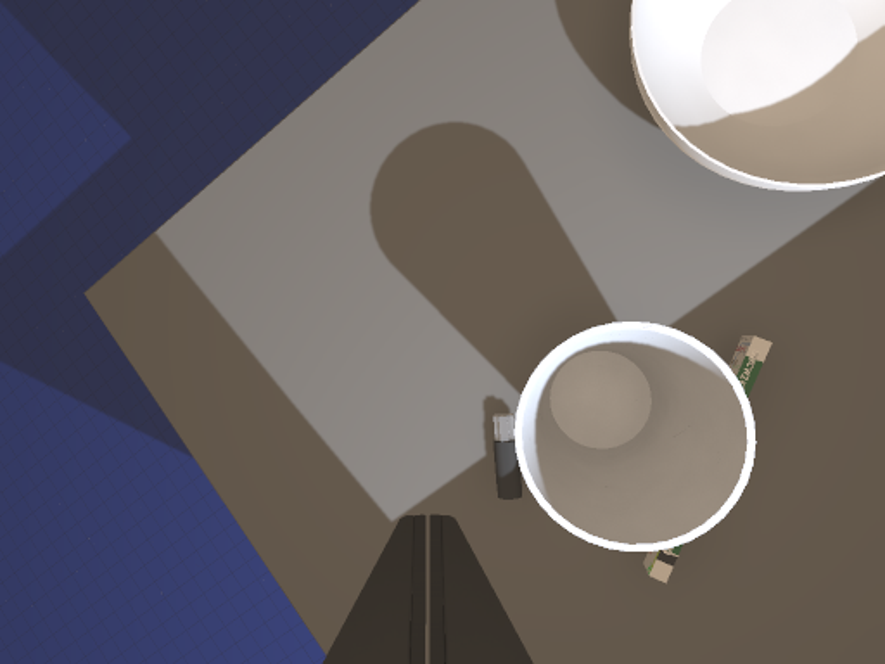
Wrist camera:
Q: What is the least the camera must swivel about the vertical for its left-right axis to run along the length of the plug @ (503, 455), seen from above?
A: 85°
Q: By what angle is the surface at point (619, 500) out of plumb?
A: 7°
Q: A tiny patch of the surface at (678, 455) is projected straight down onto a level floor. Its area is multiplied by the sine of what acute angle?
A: 7°
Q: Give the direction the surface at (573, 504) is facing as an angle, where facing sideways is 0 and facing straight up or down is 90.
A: 7°
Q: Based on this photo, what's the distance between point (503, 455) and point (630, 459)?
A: 7.1 cm
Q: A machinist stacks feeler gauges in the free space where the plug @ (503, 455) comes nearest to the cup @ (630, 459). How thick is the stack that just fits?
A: 1.8 cm
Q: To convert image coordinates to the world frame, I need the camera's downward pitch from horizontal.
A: 80°
